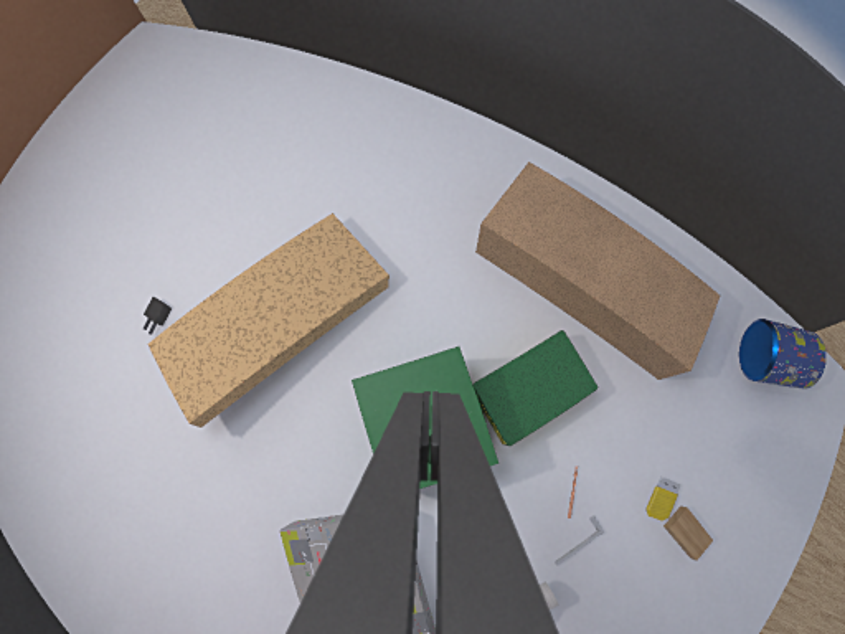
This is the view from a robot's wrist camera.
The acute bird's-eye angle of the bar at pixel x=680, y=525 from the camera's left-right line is 49 deg.
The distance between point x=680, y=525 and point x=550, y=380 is 231 mm.
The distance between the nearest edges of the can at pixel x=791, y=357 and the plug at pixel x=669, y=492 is 150 mm.
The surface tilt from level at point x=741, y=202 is 90 deg.
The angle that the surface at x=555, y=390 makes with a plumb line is 90 deg.
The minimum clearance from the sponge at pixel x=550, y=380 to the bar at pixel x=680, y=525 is 181 mm.
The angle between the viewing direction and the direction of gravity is 16 deg.
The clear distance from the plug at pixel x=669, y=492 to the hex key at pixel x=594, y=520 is 52 mm.
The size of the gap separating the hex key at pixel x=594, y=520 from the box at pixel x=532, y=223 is 163 mm.
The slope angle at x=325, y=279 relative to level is 10 deg.
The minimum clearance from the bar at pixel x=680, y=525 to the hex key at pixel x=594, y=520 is 76 mm.
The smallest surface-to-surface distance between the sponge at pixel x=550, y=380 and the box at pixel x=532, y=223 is 31 mm.
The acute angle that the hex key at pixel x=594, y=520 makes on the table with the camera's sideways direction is 32 deg.
